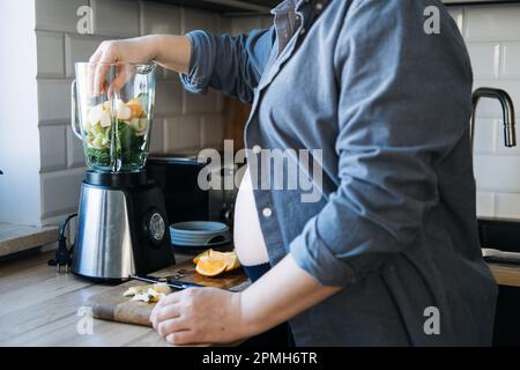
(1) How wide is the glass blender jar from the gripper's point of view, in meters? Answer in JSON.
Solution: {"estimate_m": 0.15}
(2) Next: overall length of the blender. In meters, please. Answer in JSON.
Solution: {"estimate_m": 0.39}
